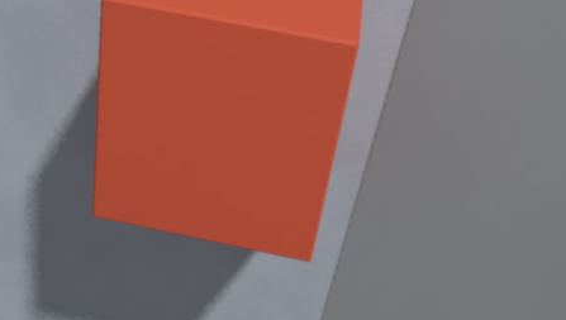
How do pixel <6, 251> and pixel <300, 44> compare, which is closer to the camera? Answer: Pixel <300, 44>
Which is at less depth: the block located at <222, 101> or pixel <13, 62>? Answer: The block located at <222, 101>
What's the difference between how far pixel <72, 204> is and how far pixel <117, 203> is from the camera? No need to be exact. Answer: Approximately 73 mm
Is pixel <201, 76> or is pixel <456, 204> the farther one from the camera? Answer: Pixel <456, 204>
